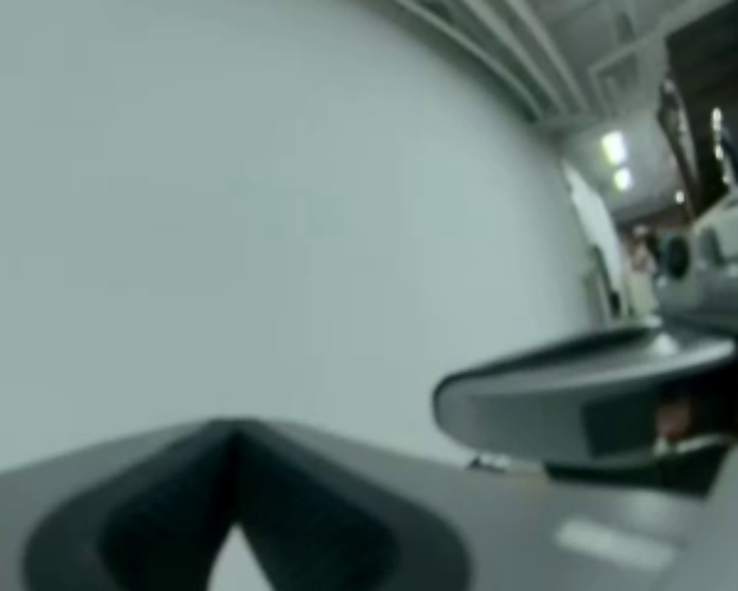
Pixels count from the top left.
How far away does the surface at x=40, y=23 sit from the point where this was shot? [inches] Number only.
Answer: 14.8
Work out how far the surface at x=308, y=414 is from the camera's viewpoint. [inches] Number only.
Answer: 28.9
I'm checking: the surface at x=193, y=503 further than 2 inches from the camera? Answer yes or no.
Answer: yes
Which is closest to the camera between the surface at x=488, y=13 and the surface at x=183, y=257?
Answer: surface at x=183, y=257
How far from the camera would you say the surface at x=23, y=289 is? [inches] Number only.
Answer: 14.1
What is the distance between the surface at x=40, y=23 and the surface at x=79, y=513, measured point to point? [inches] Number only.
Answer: 32.0
